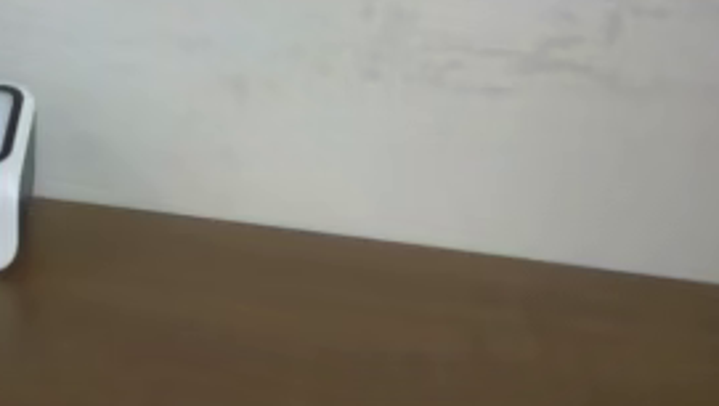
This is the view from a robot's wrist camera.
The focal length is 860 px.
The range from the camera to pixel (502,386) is 0.48 m.
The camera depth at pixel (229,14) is 0.59 m.
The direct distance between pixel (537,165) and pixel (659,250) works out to 0.11 m.
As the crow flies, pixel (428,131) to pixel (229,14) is 0.16 m.
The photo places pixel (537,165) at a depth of 0.63 m.
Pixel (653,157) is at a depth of 0.63 m.
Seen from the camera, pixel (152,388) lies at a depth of 0.42 m.
